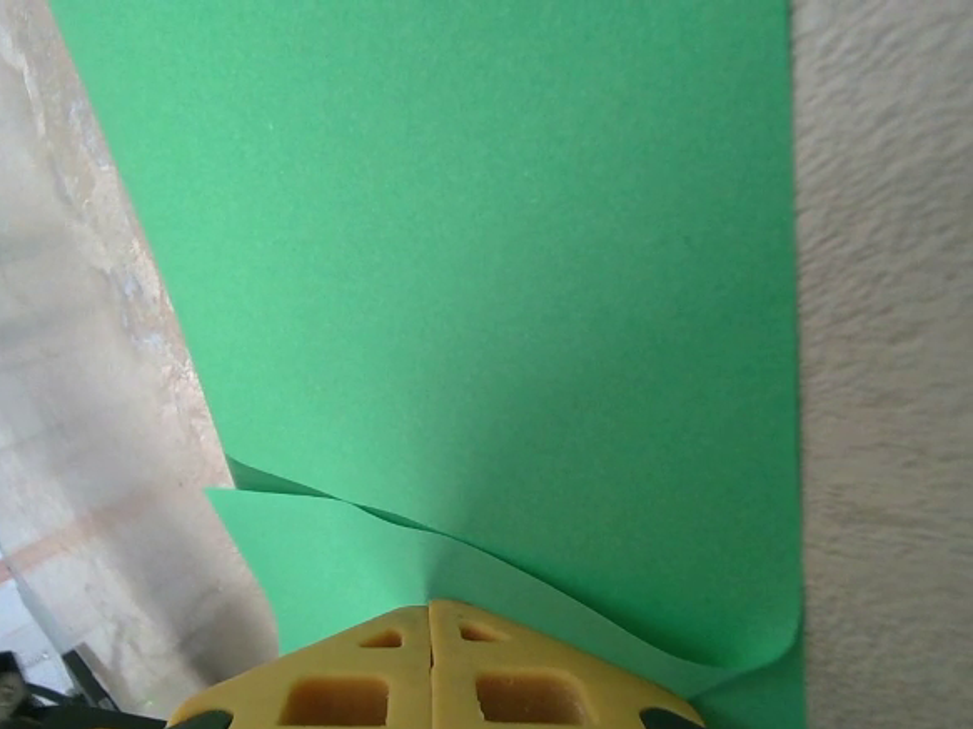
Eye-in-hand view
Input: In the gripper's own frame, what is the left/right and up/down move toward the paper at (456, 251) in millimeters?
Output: 1 millimetre to the right, 56 millimetres up
